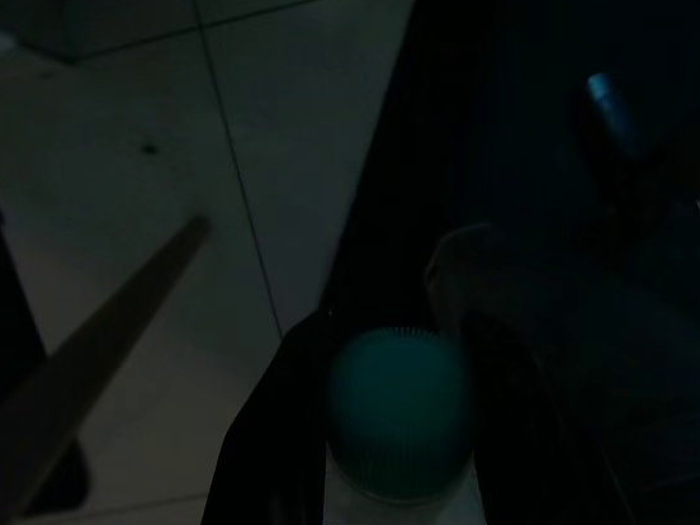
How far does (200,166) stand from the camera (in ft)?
1.909

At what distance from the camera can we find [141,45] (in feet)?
1.814

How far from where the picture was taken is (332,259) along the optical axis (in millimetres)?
608

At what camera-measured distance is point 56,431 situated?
0.995ft

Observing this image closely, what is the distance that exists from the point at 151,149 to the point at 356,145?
23.3 centimetres

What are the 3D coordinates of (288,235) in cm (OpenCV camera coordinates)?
(-7.3, -3.2, 60.1)

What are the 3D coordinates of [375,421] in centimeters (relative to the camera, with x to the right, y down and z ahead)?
(0.4, 2.5, 8.1)

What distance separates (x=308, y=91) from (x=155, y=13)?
0.598ft

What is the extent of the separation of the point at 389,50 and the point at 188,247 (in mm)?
307

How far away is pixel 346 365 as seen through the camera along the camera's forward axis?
0.290ft

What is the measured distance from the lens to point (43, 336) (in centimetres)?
62.3

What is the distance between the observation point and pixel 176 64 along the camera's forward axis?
1.831ft

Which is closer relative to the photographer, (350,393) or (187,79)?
(350,393)

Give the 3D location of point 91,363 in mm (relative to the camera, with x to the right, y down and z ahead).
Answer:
(-179, 70, 352)

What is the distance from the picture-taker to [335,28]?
55.0cm

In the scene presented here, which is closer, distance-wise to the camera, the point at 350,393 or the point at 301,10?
the point at 350,393

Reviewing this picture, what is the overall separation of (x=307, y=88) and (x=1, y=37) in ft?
0.939

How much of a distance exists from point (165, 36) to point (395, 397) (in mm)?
579

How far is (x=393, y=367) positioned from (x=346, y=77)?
1.721ft

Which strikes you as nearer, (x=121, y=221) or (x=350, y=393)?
(x=350, y=393)

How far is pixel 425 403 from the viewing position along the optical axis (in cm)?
8.2
